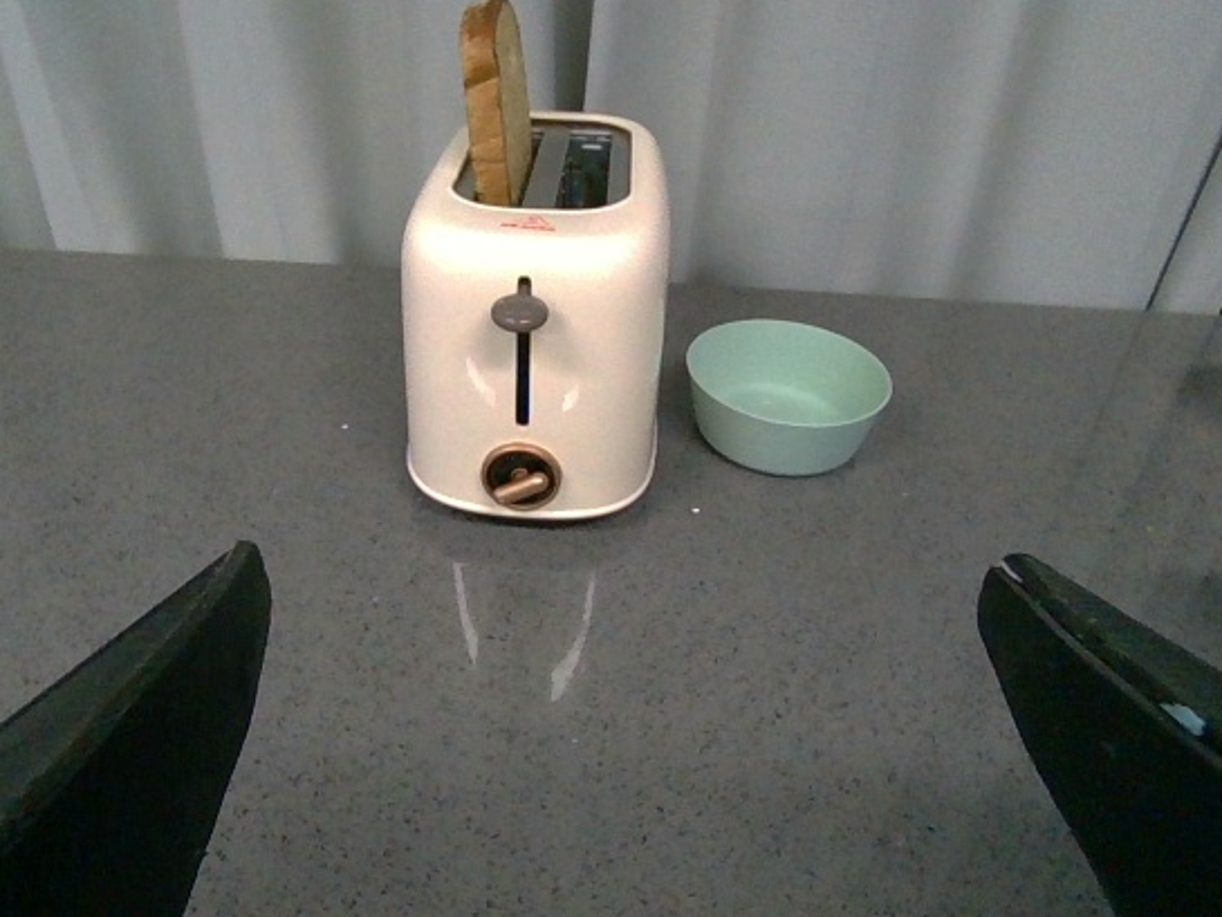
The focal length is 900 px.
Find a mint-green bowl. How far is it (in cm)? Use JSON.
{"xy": [790, 395], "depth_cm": 58.3}
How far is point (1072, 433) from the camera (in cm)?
56.6
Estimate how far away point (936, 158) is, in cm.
67.8
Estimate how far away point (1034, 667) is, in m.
0.091
